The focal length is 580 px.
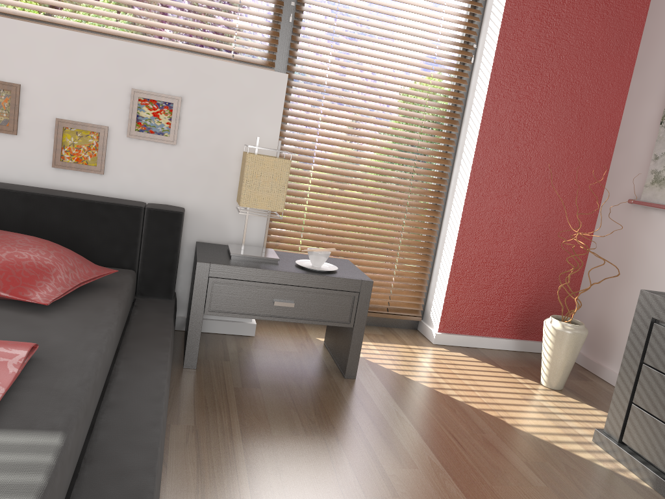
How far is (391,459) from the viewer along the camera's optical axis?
1.80 meters

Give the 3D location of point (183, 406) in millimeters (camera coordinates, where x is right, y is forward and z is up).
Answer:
(-496, 1916, -522)

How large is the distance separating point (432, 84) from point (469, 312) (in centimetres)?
121

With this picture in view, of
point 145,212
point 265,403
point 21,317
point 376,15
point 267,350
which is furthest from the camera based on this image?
point 376,15

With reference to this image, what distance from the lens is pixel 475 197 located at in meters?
2.95

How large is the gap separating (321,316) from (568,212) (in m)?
1.59

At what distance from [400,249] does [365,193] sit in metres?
0.35

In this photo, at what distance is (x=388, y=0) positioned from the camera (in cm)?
288

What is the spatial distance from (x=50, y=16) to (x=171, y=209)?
1046 millimetres

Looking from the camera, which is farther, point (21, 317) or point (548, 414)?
point (548, 414)

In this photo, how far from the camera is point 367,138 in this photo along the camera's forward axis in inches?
118

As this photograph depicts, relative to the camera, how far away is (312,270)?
2.33 meters

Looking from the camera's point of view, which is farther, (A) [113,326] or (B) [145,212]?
(B) [145,212]

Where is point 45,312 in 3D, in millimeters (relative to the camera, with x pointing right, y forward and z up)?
(-841, 1690, -184)

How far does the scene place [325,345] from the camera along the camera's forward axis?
2.72 m

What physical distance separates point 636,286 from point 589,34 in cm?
128

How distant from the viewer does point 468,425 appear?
2137mm

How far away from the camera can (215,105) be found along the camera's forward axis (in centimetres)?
247

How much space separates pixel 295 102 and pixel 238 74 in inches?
18.3

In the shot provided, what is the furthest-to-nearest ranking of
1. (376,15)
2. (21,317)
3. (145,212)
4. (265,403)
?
(376,15)
(145,212)
(265,403)
(21,317)

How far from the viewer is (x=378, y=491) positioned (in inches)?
63.6

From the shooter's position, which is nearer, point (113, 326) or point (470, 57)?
point (113, 326)

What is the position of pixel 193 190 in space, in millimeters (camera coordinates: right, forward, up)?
(-609, 2520, 257)
